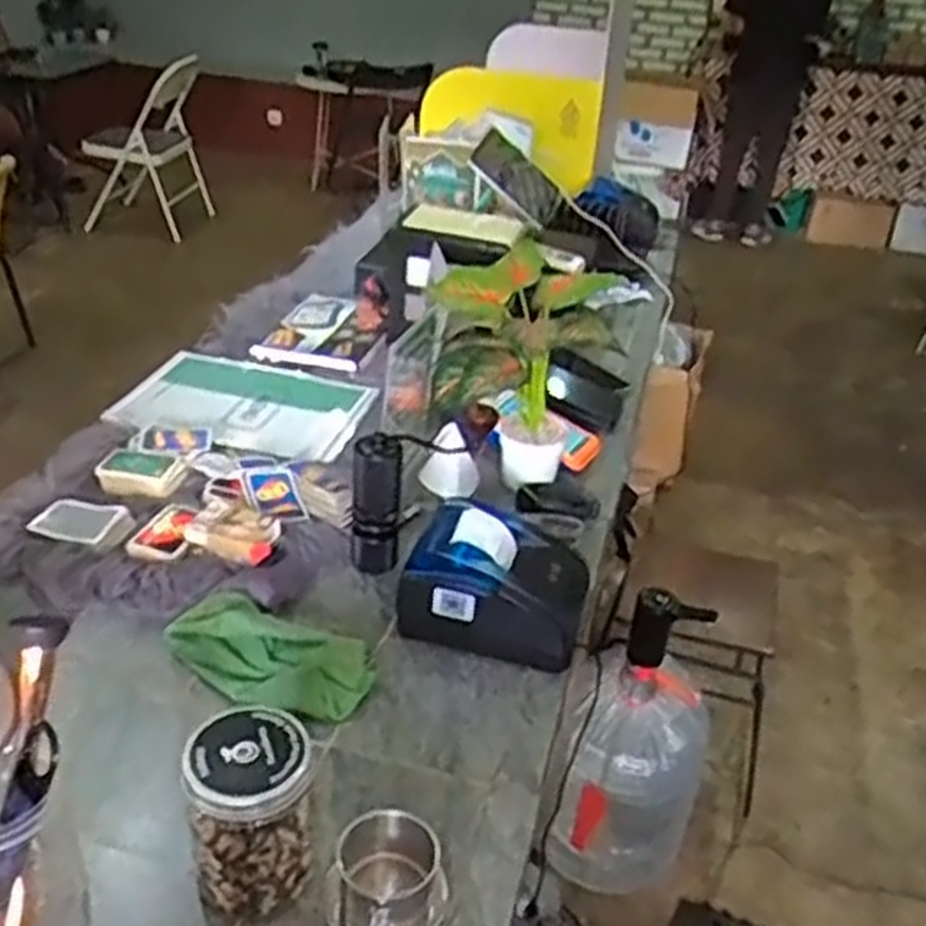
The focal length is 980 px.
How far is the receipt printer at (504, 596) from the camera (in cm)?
99.0
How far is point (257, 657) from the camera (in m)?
0.91
